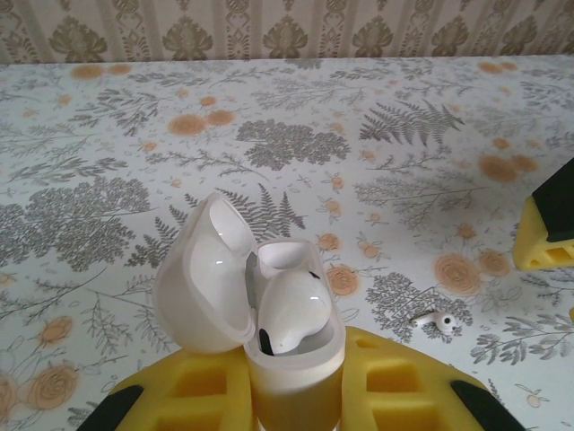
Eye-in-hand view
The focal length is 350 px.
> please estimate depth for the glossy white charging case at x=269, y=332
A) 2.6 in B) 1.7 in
A) 2.6 in
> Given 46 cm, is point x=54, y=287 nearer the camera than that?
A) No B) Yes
B) Yes
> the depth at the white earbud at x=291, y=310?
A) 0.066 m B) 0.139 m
A) 0.066 m
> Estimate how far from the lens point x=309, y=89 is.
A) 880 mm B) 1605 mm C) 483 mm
C) 483 mm
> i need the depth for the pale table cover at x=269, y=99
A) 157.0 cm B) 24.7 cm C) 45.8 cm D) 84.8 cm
C) 45.8 cm
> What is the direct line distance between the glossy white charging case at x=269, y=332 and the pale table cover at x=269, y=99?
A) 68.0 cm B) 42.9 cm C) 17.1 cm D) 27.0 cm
B) 42.9 cm
